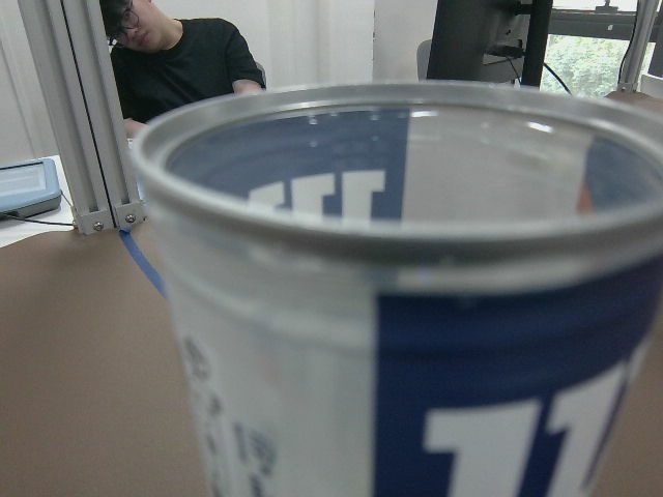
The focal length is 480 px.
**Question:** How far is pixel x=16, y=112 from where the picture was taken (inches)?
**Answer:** 80.1 inches

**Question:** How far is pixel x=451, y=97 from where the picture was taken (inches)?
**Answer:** 9.8 inches

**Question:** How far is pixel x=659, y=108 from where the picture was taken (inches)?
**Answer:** 39.6 inches

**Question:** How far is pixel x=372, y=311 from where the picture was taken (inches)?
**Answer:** 3.5 inches

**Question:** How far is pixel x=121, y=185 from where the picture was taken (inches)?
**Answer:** 19.8 inches

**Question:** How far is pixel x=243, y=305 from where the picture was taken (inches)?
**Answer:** 3.8 inches

